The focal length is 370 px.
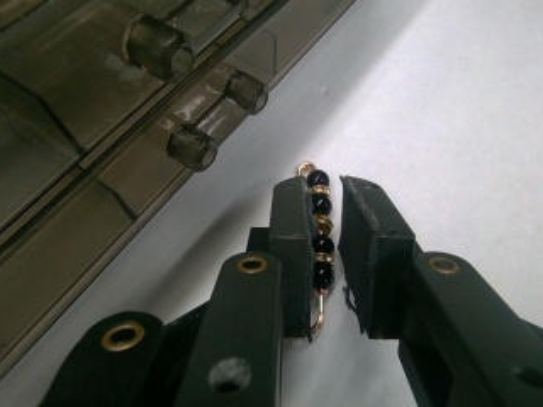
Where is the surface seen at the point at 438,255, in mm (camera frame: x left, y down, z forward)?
(-34, 10, 73)

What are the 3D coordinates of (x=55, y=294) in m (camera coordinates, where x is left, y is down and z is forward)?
(0.056, 0.023, 0.097)

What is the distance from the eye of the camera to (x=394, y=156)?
12.7 centimetres

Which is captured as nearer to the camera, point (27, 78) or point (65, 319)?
point (27, 78)

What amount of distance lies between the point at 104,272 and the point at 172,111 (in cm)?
5.1

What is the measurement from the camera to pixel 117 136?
3.39 inches

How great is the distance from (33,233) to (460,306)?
0.085 m

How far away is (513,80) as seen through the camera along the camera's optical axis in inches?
5.65

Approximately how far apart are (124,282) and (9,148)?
0.172 ft

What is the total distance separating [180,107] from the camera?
99mm

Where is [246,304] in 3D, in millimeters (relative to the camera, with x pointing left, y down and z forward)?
(4, 17, 62)

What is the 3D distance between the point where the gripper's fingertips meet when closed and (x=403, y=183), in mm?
33

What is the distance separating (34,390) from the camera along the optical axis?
95 mm

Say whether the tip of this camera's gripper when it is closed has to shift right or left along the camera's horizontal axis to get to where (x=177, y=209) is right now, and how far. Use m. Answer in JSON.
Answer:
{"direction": "left", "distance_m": 0.044}

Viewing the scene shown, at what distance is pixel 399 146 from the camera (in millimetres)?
129

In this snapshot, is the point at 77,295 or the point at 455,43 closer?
the point at 77,295

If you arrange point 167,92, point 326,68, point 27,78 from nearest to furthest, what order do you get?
point 27,78 < point 167,92 < point 326,68

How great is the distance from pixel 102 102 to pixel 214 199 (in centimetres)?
4.9

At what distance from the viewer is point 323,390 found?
95 mm

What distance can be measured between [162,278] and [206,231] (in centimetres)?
1.9

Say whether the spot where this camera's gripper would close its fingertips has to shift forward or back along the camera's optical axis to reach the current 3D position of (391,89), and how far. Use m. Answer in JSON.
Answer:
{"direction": "forward", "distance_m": 0.030}

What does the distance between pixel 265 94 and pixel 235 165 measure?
26 mm

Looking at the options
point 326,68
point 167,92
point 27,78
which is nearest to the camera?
point 27,78

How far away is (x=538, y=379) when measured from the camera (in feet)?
0.153

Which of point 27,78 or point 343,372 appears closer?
point 27,78

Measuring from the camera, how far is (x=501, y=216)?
0.384 feet

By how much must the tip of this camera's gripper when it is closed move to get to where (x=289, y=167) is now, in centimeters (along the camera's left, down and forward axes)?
(0.8, -1.4, 1.4)
